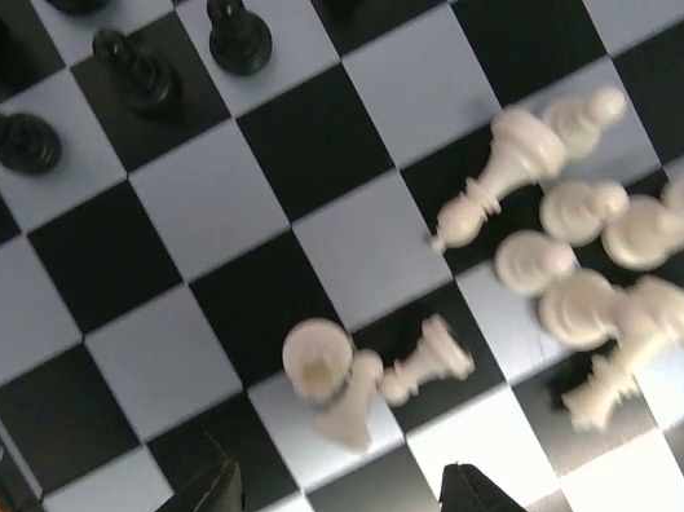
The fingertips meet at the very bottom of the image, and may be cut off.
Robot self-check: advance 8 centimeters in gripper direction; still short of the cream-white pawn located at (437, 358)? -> no
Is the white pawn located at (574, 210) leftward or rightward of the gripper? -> right
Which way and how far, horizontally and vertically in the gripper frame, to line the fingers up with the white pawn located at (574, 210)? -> right 5.6 centimeters; up 4.2 centimeters
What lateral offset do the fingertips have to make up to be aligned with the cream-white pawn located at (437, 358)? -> right 2.3 centimeters
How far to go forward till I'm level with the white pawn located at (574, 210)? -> 5.0 centimeters
